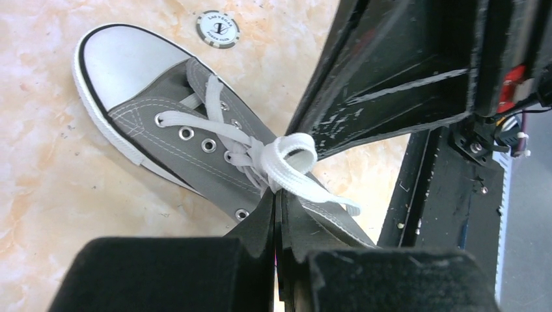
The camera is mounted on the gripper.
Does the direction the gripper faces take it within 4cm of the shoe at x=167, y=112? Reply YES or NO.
NO.
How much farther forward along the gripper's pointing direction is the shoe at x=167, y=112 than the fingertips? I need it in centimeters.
4.7cm.
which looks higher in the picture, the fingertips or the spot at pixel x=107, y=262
The fingertips.
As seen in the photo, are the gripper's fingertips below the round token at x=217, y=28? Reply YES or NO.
YES.
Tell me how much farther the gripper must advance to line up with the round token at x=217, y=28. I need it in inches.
6.9in.
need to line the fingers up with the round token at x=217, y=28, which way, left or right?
Left.
